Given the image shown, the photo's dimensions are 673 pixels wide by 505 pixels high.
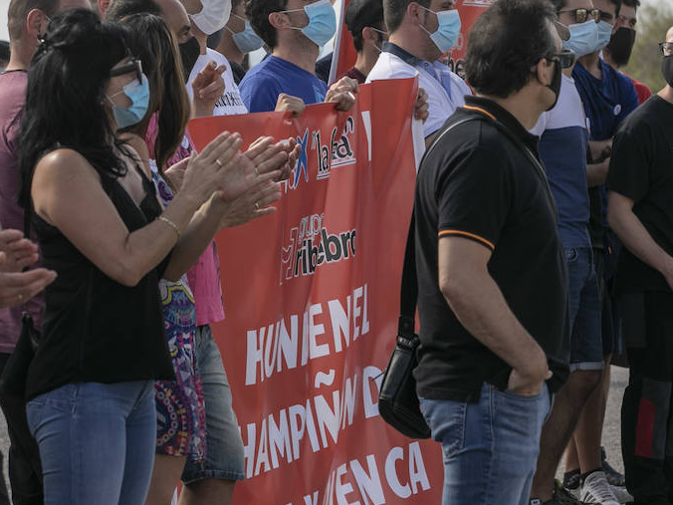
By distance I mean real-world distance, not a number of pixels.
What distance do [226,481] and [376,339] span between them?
2.65 meters

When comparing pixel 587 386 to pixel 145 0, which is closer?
pixel 145 0

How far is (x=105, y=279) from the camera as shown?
758 cm

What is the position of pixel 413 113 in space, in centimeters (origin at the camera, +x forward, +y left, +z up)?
(1233, -33, 59)

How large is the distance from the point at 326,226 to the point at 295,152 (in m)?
0.84

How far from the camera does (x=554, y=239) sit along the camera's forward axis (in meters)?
8.28

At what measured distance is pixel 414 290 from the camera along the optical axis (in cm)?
891

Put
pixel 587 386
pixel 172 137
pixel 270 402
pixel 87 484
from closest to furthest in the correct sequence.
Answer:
pixel 87 484
pixel 172 137
pixel 270 402
pixel 587 386

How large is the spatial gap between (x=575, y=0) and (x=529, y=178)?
6.53 m

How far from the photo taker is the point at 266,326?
35.6 feet

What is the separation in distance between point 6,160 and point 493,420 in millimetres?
1744

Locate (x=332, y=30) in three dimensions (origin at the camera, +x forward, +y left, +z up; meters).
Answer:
(13.39, 0.02, 1.03)

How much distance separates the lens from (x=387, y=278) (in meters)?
12.2

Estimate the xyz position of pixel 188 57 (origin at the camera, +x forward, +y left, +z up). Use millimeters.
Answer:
(10944, 556, 735)

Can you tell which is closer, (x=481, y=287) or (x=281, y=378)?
(x=481, y=287)

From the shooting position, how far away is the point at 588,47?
48.0 ft

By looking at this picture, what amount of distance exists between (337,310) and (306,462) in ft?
2.37

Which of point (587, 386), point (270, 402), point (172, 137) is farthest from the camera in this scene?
point (587, 386)

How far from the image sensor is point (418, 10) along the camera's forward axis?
1300cm

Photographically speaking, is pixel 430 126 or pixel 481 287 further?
pixel 430 126

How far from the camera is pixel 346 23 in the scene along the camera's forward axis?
14.0 meters

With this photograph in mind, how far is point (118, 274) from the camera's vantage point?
24.4 ft

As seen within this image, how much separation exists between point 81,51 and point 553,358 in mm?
1687
